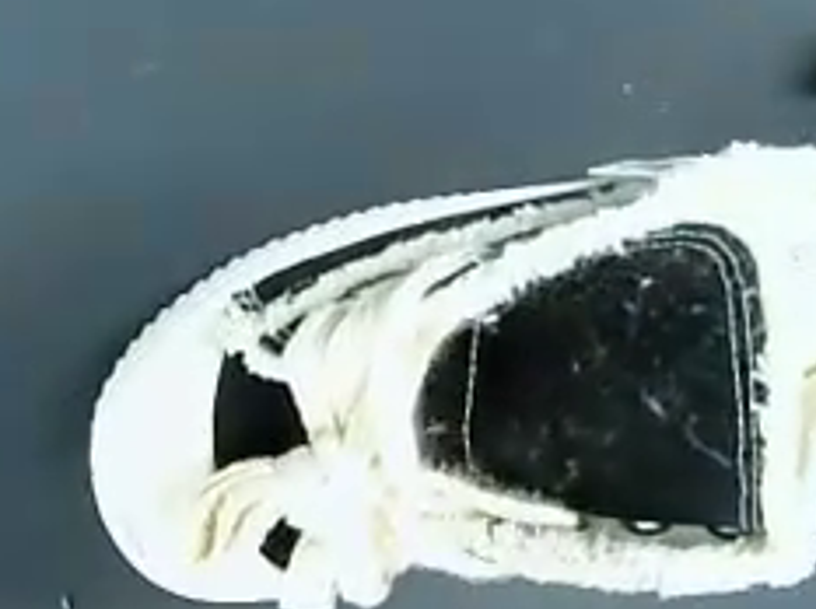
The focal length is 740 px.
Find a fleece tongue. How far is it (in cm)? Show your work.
Pixel: (600, 400)
Edges: (584, 511), (598, 260)
Apparent size = √((598 − 584)² + (511 − 260)²) = 251 px
Physical size ≈ 5.0 cm
Depth = focal length × physical size / apparent size = 740 × 5.0 / 251 = 14.7 cm
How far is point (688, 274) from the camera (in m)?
0.13
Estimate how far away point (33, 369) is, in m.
0.22
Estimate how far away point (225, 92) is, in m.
0.22
